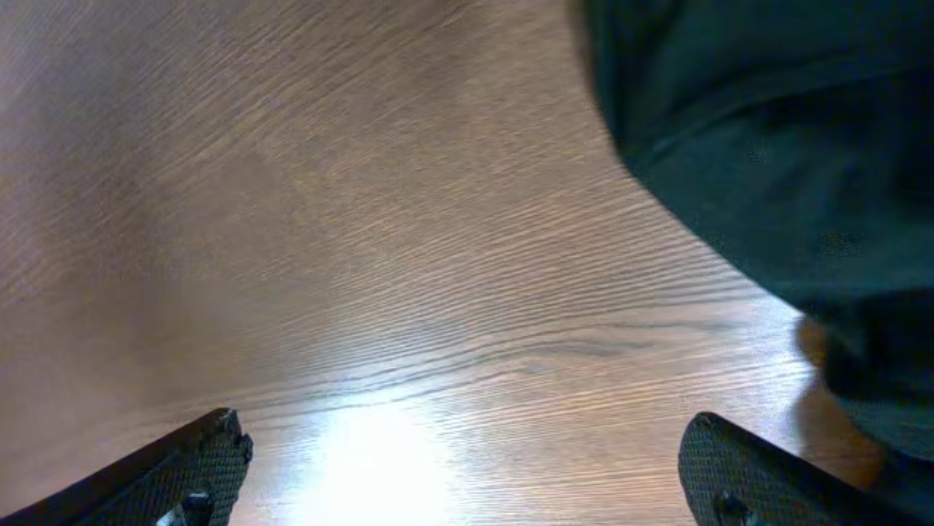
Query: Is it an upward or downward move in the gripper's image to point at the black garment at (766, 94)?
Result: up
Query: tcp to the black garment along the approach axis, how far
I need it in cm. Leave out the unit.
Result: 9.1
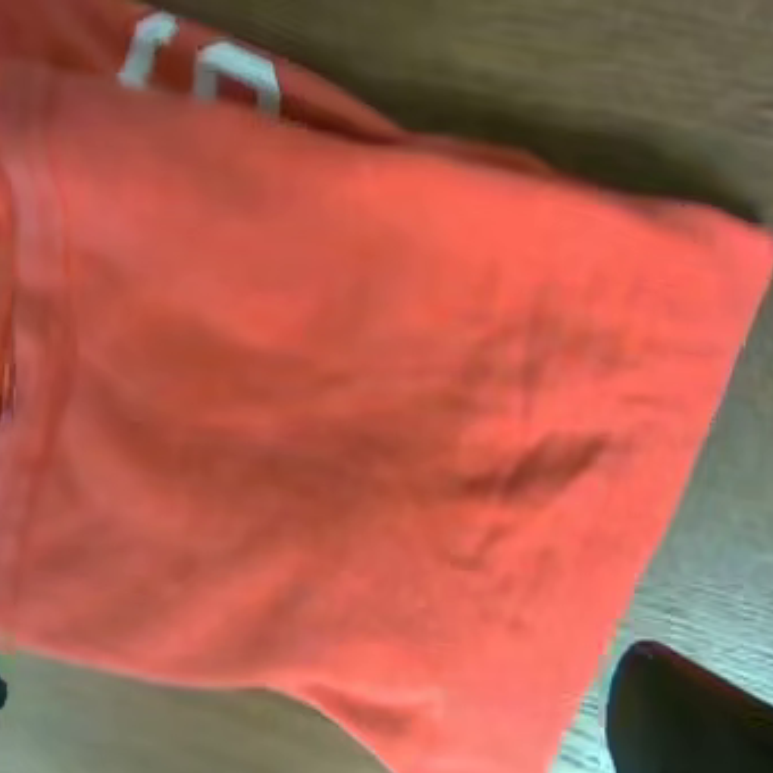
Query: tcp to the cloth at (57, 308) along the approach axis, how far
I need it in cm. Leave out the unit.
Result: 14.0
